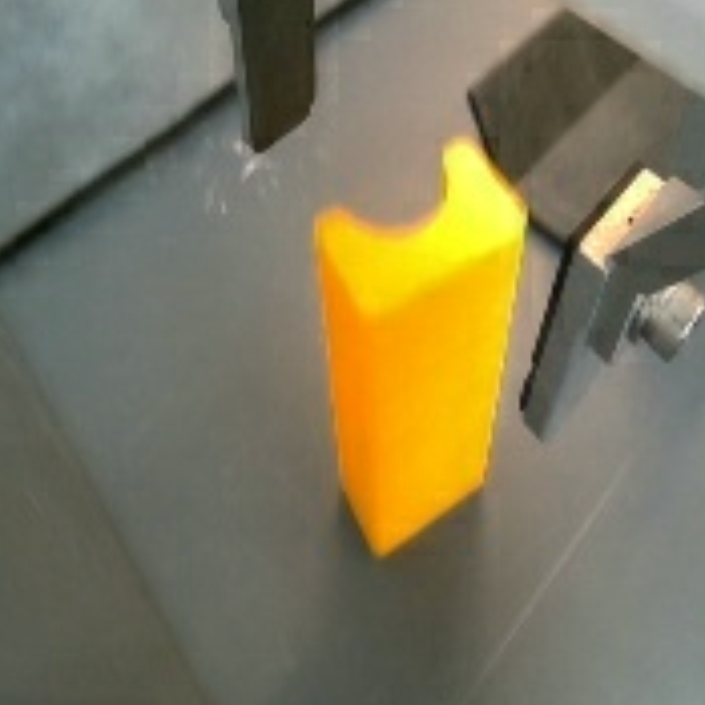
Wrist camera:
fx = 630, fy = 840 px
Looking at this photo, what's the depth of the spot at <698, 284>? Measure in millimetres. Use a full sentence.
The distance from the camera to the spot at <698, 284> is 279 mm.

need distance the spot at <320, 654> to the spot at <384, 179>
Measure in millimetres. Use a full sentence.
Between the spot at <320, 654> and the spot at <384, 179>, the distance is 181 mm.

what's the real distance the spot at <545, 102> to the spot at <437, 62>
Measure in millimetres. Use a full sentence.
Measured point to point, the spot at <545, 102> and the spot at <437, 62> are 78 mm apart.

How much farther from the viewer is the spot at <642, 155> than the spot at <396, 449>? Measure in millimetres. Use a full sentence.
From the viewpoint, the spot at <642, 155> is farther than the spot at <396, 449> by approximately 122 mm.

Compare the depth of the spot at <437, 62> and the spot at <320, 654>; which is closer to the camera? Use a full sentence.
Of the spot at <437, 62> and the spot at <320, 654>, the camera is closer to the spot at <320, 654>.

